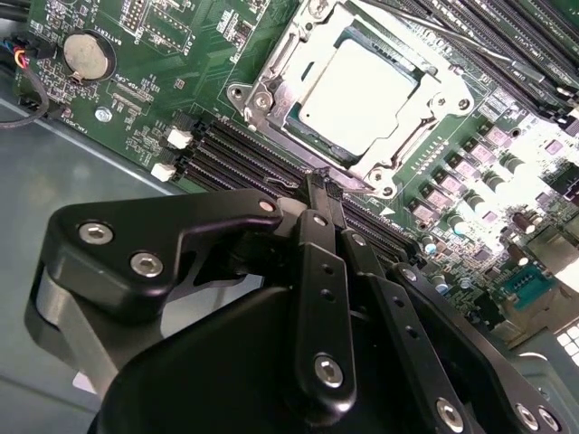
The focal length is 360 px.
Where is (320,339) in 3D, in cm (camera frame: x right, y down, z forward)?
(0.6, 2.5, 7.1)

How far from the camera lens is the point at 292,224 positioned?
12.1 cm

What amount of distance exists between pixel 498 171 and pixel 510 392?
0.14 m

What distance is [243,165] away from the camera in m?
0.19

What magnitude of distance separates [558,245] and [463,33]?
0.12m

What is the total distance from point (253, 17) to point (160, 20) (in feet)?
0.14

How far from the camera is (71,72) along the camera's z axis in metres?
0.17

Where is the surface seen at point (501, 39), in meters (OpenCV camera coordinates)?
(0.094, -0.077, 0.155)

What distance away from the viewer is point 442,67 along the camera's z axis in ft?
0.53

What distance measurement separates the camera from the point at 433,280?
0.724 ft

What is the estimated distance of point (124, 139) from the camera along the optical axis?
18.7 centimetres

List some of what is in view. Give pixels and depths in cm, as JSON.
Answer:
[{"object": "cpu", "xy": [356, 87], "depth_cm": 16.3}, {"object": "cover", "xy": [435, 90], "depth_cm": 16.3}]

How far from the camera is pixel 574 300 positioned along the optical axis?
19.4 centimetres

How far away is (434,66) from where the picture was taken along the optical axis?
0.16m

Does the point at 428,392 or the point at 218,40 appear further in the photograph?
the point at 218,40

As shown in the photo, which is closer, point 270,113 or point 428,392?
point 428,392

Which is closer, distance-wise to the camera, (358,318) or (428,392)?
(428,392)

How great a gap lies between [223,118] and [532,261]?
0.651 ft
